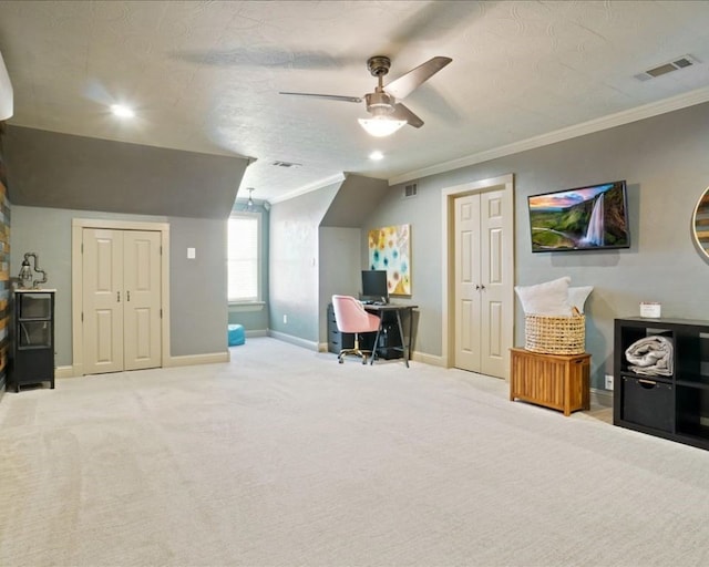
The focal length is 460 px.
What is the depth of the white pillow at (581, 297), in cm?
408.6
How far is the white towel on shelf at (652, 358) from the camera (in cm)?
334.0
